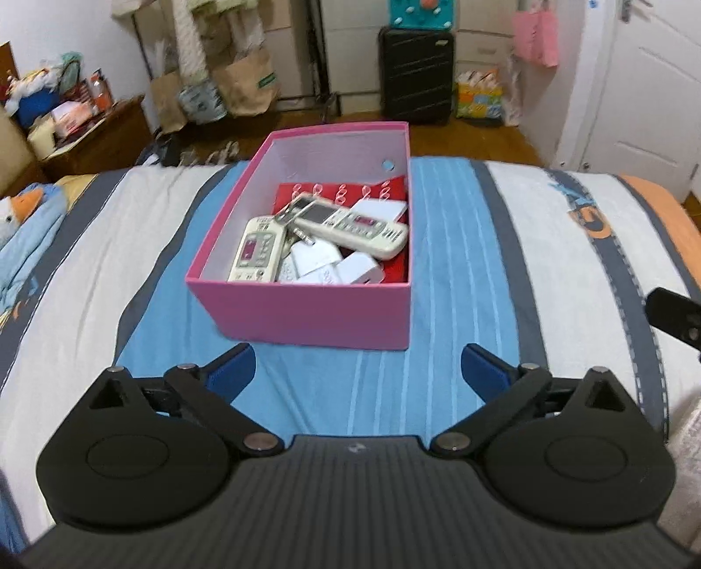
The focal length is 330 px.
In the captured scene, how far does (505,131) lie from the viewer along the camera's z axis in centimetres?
154.9

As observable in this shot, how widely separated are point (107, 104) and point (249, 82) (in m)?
0.69

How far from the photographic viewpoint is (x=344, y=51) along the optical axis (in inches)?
55.63

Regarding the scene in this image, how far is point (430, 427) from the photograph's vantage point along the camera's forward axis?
269 mm

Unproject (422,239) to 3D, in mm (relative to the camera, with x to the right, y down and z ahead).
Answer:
(91, -43, 427)

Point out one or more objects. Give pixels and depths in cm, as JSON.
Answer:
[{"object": "pink box", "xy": [306, 312], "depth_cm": 28.8}, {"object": "red card", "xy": [346, 191], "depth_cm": 48.7}, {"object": "cream remote", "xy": [258, 251], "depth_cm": 37.2}]

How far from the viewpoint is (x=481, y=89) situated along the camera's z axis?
4.869 feet

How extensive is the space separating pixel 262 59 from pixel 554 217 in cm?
153.9

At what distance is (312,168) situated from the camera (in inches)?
19.39

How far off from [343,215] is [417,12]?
1342 mm

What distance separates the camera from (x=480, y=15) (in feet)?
4.01

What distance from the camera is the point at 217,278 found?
0.34 m

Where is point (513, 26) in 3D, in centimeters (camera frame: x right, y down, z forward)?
(80.0, -122.7, 114.5)

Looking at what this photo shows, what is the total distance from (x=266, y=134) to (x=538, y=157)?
1.42 m

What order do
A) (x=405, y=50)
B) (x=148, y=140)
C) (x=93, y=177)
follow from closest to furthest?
(x=93, y=177), (x=148, y=140), (x=405, y=50)

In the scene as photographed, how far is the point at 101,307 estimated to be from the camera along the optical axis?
39.2 cm

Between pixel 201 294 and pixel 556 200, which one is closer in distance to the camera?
pixel 201 294

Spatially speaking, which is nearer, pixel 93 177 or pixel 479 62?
pixel 93 177
